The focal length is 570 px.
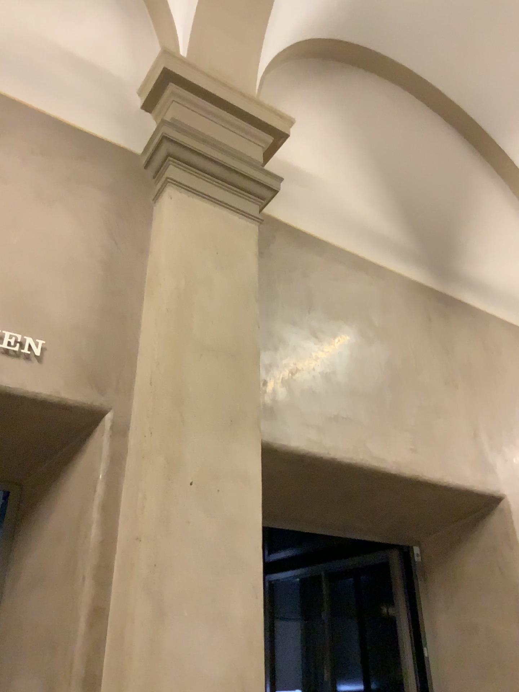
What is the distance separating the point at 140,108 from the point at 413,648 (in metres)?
3.62

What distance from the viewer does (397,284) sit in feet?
13.0

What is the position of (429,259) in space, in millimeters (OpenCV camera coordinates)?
(1314, -608, 4398)

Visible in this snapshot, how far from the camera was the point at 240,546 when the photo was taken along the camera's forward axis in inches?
86.4

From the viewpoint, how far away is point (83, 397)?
7.64 ft

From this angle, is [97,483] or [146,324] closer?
[97,483]

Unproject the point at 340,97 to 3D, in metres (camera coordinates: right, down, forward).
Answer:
(0.68, -2.01, 4.78)

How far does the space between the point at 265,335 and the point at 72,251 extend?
1.05 m

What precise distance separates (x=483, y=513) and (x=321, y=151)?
2709 mm

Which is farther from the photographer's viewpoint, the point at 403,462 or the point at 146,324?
the point at 403,462

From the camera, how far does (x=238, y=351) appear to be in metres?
2.67

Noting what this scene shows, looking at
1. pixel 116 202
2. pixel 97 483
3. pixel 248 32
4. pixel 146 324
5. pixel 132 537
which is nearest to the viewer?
pixel 132 537

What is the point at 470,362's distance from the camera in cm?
400

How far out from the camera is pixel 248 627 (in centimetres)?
207

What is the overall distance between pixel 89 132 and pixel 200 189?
0.65m

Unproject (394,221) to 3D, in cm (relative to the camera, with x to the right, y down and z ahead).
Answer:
(103, -89, 434)

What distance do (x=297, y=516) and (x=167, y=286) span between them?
1.53 metres

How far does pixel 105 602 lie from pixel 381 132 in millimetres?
4255

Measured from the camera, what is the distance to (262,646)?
208 cm

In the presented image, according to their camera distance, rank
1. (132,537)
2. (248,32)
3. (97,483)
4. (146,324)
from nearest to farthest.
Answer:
(132,537), (97,483), (146,324), (248,32)

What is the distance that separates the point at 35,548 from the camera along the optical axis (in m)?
2.32

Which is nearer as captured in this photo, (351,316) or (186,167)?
(186,167)

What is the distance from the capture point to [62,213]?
2.65 meters
